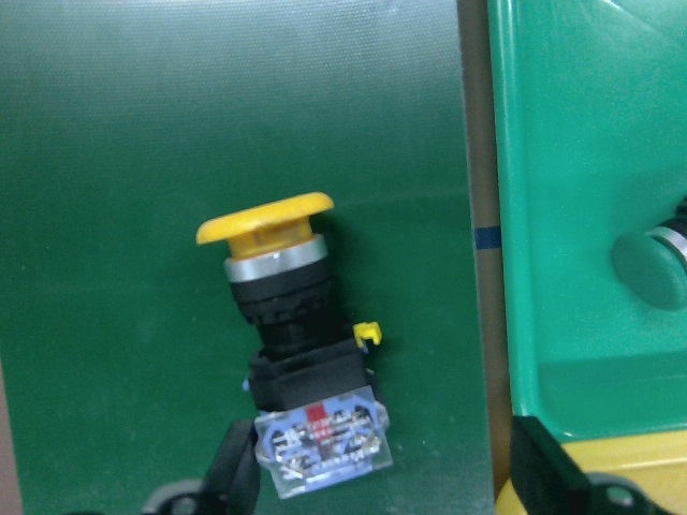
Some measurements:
(1) What distance separates the spot at pixel (x=216, y=382) from the camera in cm? Roughly is fine.
Solution: 16 cm
(2) Estimate the real-world distance between the spot at pixel (x=141, y=442) and the spot at pixel (x=376, y=280). [cm] Roughly is fine.
Solution: 9 cm
(3) depth from camera for the spot at pixel (x=141, y=442)
[cm] Roughly is fine.
Solution: 16 cm
(4) Say whether the spot at pixel (x=376, y=280) is located less than 30 cm from the camera that shot this. (Y/N)
Solution: Y
(5) distance from camera to the spot at pixel (x=625, y=153) in cm? Roughly is fine.
Solution: 23 cm
(6) the depth at the spot at pixel (x=662, y=490) in cm? Roughly is fine.
Solution: 24 cm
(7) From this vantage point, how far off is the spot at pixel (x=563, y=30) in cm? Roughly is fine.
Solution: 22 cm
(8) How much distance separates the camera from the spot at pixel (x=419, y=351) in cm? Roughly is fine.
Solution: 16 cm
